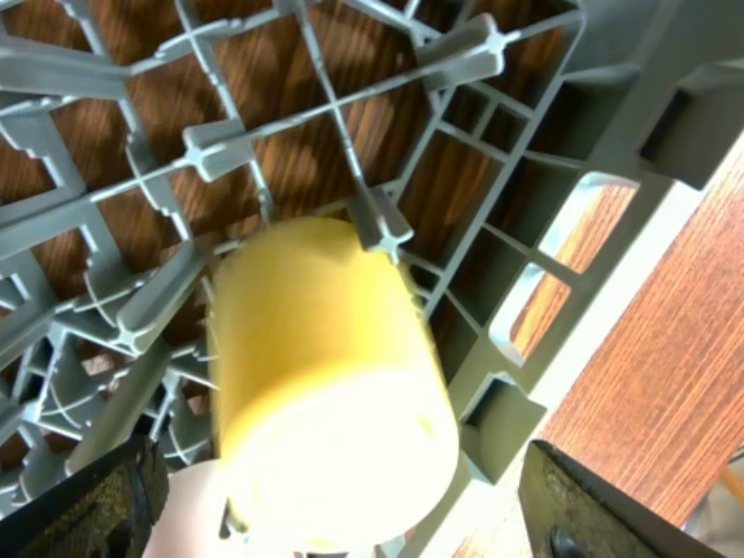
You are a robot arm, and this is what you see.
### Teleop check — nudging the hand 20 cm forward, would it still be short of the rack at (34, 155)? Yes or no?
no

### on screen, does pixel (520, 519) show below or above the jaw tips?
below

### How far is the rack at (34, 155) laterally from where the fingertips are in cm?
left: 11.7 cm

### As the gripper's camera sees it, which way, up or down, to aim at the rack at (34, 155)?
up

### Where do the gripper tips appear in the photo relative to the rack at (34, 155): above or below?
below

